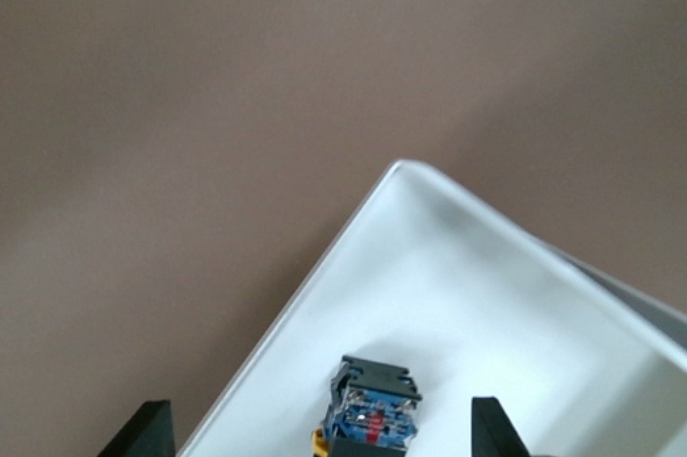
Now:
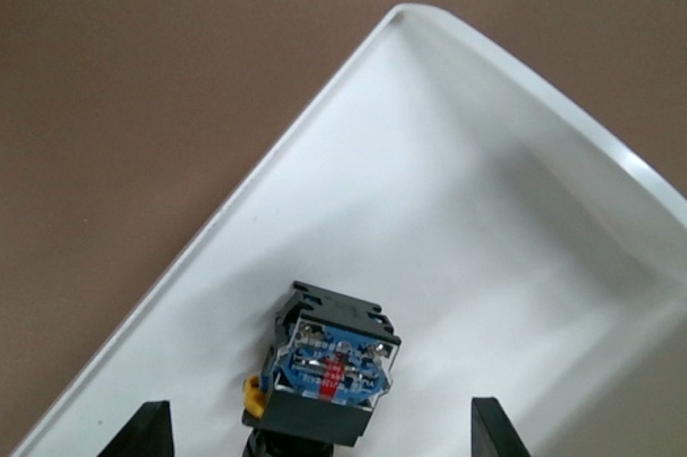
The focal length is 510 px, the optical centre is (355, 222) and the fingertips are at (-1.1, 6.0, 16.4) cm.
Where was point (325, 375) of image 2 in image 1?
[369, 426]
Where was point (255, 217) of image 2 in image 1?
[310, 313]
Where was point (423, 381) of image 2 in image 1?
[451, 426]
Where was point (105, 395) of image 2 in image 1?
[212, 449]
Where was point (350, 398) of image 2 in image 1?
[389, 442]
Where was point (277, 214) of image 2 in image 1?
[327, 309]
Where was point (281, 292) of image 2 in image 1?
[334, 364]
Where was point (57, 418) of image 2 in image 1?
out of view
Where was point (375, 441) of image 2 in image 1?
out of view
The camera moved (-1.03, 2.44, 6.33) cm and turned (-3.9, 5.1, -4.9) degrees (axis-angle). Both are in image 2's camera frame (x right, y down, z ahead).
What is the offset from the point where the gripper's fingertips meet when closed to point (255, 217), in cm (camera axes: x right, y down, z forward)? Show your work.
In image 1: (310, 313)
Lens distortion: small
Corrected for the turn = (310, 313) rotated by (3.9, -5.1, 4.9) degrees = (258, 272)
Shift in y = 272 - 217 = 55 px
Pixels from centre = 272 - 222 = 50 px
Depth = (focal length * move down - pixels from centre * move ahead) / shift = (510 * 2.44 - 50 * 6.33) / 55 = (1244.4 - 316.5) / 55 = 927.9 / 55 = 16.9 cm
Right of the camera = (x - centre x) * depth / focal length = (255 - 355) * 16.9 / 510 = -3.3 cm
Down from the camera = (y - centre y) * depth / focal length = (217 - 222) * 16.9 / 510 = -0.2 cm
Offset = (right, down, depth) - fingertips = (-3.3, -0.2, 16.9) - (-1.1, 6.0, 16.4) = (-2.2, -6.2, 0.5) cm
Would closing now pinch that exact spot? no
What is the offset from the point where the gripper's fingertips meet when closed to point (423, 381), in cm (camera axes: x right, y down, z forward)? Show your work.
In image 1: (451, 426)
Lens distortion: small
Corrected for the turn = (451, 426) rotated by (3.9, -5.1, 4.9) degrees = (387, 390)
Shift in x = 387 - 423 = -36 px
Pixels from centre = 387 - 355 = 32 px
Depth = (focal length * move right - pixels from centre * move ahead) / shift = (510 * (-1.03) - 32 * 6.33) / (-36) = (-525.3 - 202.56) / (-36) = -727.86 / (-36) = 20.2 cm
Right of the camera = (x - centre x) * depth / focal length = (423 - 355) * 20.2 / 510 = 2.7 cm
Down from the camera = (y - centre y) * depth / focal length = (381 - 222) * 20.2 / 510 = 6.3 cm
Offset = (right, down, depth) - fingertips = (2.7, 6.3, 20.2) - (-1.1, 6.0, 16.4) = (3.8, 0.3, 3.8) cm
Would closing now pinch that exact spot? no
